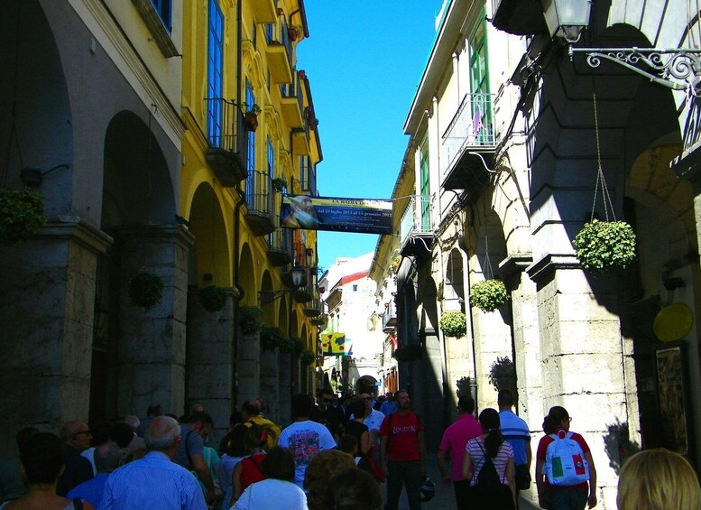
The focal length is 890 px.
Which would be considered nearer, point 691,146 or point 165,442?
point 165,442

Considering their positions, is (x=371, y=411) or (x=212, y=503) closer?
(x=212, y=503)

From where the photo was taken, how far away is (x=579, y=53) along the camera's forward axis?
993 cm

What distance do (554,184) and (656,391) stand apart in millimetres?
5709

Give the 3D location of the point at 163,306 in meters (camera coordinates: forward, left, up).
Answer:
(12.17, 2.56, -0.70)

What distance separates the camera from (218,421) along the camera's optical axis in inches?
643

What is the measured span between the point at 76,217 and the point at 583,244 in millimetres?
5162

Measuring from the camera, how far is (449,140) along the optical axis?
17.3 meters

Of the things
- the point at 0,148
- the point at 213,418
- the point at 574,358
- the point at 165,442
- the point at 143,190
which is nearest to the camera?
the point at 165,442

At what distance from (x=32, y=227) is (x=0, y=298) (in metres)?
1.74

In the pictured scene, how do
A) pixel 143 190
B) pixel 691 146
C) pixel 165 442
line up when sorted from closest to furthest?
1. pixel 165 442
2. pixel 691 146
3. pixel 143 190

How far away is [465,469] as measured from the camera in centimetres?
770

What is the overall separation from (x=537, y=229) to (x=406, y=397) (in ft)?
9.79

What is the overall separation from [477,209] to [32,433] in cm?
1209

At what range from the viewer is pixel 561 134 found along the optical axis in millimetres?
10977

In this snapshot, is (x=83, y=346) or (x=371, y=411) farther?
(x=371, y=411)

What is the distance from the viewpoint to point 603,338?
34.9 ft

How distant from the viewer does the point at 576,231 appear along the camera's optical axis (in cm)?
1095

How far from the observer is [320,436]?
24.5 feet

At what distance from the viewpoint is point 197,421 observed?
839cm

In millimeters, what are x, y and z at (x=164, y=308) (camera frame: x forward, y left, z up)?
(12156, 2543, -728)

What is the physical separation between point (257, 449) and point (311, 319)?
37596 millimetres

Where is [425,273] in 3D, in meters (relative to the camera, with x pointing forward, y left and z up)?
(24.47, -2.06, -0.52)
